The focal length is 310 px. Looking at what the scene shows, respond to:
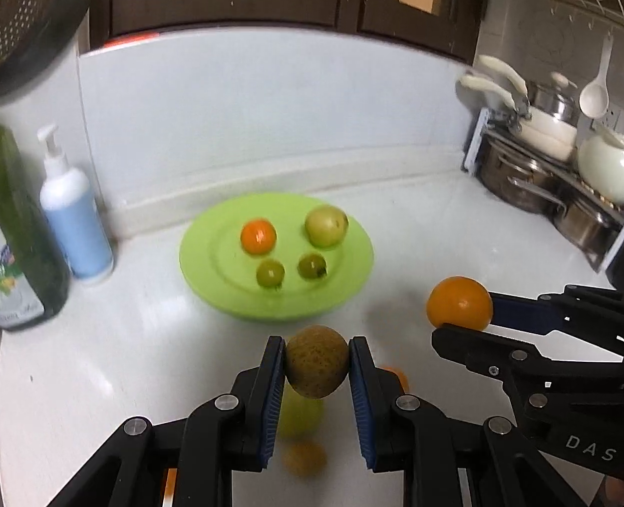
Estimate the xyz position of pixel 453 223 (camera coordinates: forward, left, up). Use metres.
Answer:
(0.462, -0.229, 0.050)

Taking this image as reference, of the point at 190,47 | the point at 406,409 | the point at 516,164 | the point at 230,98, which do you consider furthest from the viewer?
the point at 516,164

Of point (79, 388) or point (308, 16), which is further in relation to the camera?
point (308, 16)

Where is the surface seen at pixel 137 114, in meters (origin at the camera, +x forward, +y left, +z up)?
(0.291, 0.205, 0.166)

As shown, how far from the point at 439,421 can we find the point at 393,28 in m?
0.598

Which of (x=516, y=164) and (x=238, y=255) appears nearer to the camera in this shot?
(x=238, y=255)

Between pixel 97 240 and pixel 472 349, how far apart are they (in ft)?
1.139

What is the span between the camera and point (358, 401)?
0.088m

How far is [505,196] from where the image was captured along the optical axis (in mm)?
555

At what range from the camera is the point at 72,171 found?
0.753 feet

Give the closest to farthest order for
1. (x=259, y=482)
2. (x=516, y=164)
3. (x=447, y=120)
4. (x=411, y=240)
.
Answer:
1. (x=259, y=482)
2. (x=411, y=240)
3. (x=516, y=164)
4. (x=447, y=120)

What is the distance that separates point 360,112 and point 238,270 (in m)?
0.316

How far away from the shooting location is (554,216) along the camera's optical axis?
51.9cm

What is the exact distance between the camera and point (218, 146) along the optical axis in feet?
1.235

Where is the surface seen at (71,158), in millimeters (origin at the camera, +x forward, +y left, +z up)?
(271, 288, 117)

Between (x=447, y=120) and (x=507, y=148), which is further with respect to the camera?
(x=447, y=120)

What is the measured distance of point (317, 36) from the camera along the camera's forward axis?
336 mm

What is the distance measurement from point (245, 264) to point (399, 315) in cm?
17.5

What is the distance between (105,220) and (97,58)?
0.678 ft

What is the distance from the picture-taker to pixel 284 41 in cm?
32.3

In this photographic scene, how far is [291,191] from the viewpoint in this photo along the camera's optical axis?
0.464m

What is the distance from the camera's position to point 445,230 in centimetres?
44.3

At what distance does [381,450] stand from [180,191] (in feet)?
1.282
